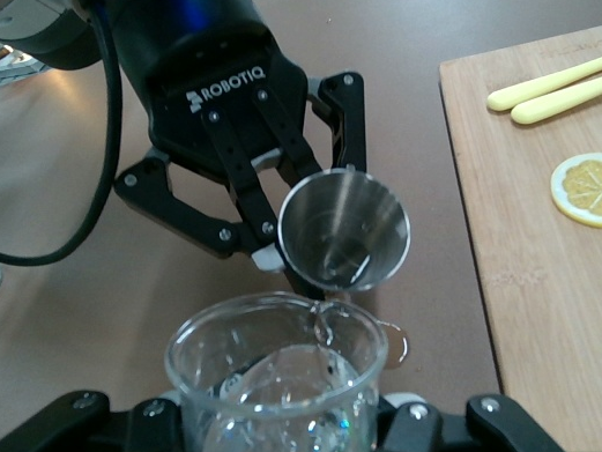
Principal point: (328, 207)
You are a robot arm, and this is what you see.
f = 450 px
Along the camera axes (x right, y down, z forward), how far is the jigger from the camera in each direction? Give signed values in mm.
(6, 11, 188)
What is the position of the cup expressed in the camera frame? Axes: x right, y down, z forward. Answer in mm.
(-16, 55, 133)
